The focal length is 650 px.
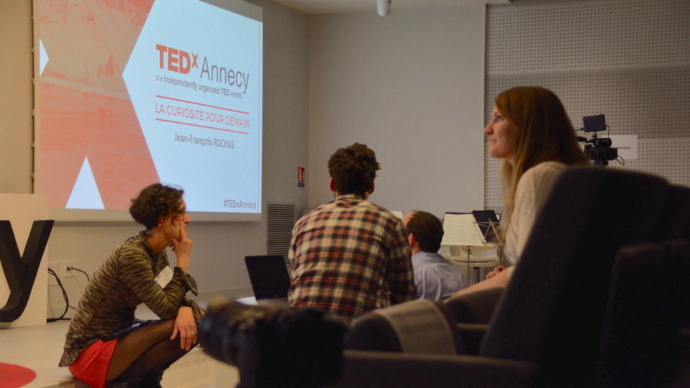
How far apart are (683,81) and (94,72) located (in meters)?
5.50

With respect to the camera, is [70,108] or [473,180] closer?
[70,108]

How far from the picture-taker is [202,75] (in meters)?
5.98

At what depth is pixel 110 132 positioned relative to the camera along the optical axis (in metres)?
5.07

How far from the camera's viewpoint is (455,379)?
1.02 meters

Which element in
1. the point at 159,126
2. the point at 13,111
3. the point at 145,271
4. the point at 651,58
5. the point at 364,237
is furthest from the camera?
the point at 651,58

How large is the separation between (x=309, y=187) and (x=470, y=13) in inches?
103

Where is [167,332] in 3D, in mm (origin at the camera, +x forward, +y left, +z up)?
(2457, 667, -520)

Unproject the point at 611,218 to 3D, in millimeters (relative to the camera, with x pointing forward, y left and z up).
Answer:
(1082, -440, -40)

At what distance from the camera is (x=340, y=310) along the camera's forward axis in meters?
1.97

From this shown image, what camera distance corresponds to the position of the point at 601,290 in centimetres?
111

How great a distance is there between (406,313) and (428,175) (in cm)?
603

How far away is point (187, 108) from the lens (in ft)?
19.0

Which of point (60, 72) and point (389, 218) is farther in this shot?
point (60, 72)

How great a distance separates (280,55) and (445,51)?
5.86ft

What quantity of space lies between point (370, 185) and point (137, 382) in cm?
117

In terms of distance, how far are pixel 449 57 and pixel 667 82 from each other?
2.19 m

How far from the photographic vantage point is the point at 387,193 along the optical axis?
721 cm

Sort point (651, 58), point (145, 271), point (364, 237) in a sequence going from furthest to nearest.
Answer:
point (651, 58)
point (145, 271)
point (364, 237)

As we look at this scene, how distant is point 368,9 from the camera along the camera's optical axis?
7238 mm

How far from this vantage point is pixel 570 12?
22.2 feet

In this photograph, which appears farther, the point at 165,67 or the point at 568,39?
the point at 568,39

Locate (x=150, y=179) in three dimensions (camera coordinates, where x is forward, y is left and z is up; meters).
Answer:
(5.41, 1.61, 0.12)
